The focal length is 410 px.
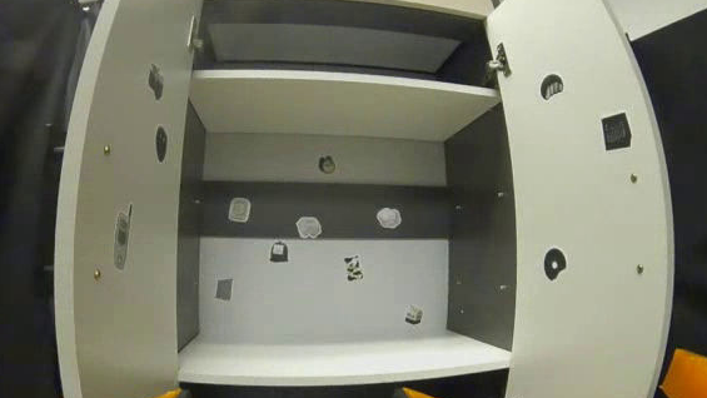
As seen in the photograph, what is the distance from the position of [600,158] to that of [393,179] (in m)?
0.453

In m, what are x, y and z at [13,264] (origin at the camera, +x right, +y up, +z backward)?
(-0.725, -0.154, -0.621)

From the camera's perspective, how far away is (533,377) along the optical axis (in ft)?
1.437

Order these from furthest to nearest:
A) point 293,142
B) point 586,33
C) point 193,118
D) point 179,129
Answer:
point 293,142
point 193,118
point 179,129
point 586,33

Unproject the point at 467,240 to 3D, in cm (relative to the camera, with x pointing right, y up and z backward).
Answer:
(20.4, -8.2, -68.9)

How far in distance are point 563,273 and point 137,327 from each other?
1.499 feet

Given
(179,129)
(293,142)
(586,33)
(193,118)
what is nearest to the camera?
(586,33)

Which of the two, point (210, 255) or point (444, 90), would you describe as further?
point (210, 255)

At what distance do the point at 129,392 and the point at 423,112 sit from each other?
587 mm

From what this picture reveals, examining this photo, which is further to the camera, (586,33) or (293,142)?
(293,142)

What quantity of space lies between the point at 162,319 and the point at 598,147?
51.3 centimetres

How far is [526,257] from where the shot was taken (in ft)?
1.638

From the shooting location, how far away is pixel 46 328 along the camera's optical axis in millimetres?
705

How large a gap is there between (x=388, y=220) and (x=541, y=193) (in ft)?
1.142

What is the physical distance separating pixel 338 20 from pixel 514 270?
0.504 meters

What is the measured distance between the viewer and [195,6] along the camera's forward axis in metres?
0.472

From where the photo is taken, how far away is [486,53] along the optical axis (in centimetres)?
59.0

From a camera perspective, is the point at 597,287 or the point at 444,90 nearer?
the point at 597,287

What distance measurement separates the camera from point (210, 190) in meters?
0.731

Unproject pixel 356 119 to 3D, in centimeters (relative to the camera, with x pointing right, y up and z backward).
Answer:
(0.7, 15.5, -67.5)

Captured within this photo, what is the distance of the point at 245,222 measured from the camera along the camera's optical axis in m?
0.736

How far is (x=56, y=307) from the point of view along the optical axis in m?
0.188

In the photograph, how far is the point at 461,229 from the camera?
72.0 cm
